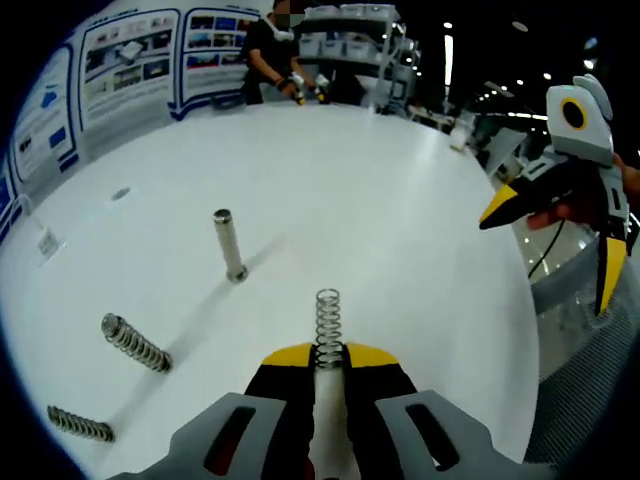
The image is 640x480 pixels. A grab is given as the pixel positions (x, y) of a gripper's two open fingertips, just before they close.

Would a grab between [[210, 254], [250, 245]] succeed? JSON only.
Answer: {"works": true}

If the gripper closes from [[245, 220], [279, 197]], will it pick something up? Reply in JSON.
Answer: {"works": false, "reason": "misses"}

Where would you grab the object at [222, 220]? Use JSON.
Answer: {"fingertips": [[207, 254], [252, 242]]}

